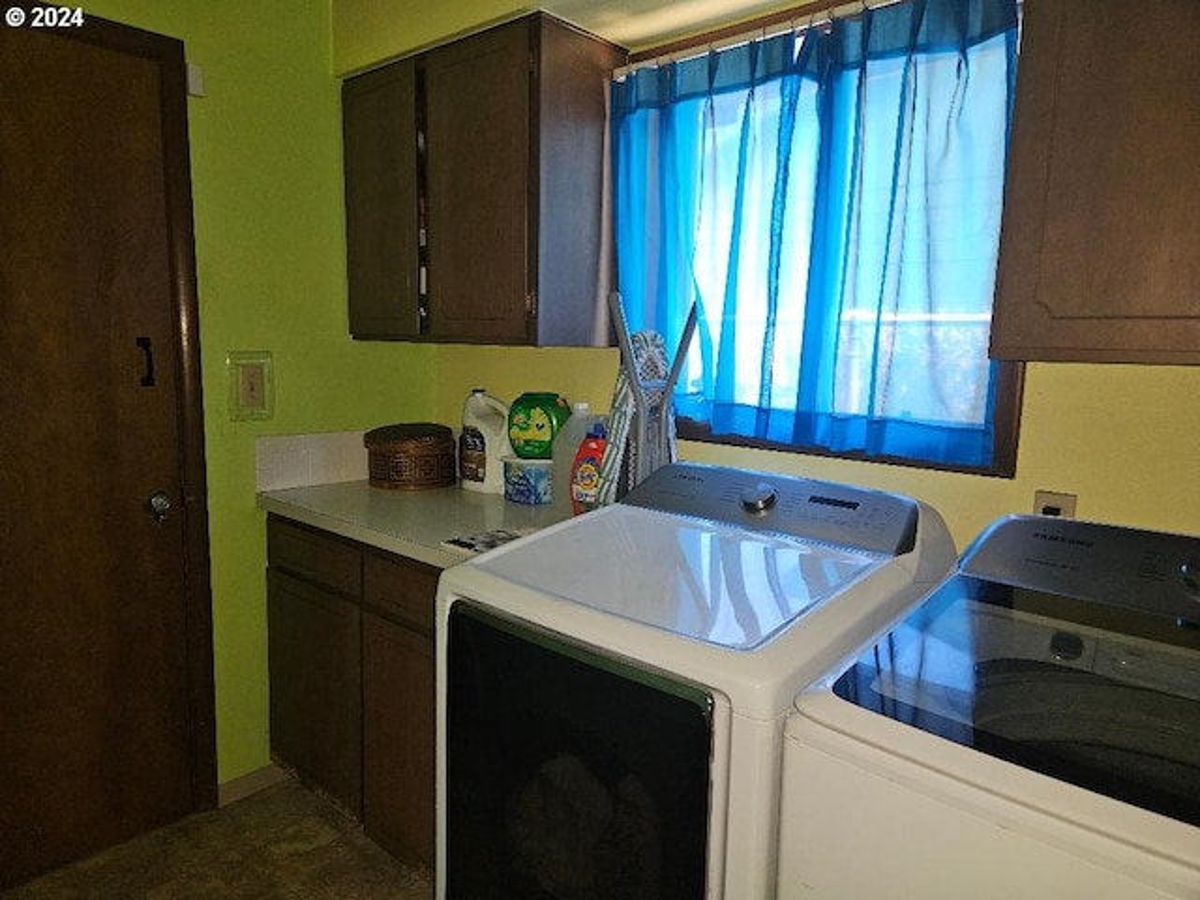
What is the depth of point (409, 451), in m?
2.344
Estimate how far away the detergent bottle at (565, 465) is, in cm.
206.6
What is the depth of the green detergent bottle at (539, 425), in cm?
217.0
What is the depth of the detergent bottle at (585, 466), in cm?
183.5
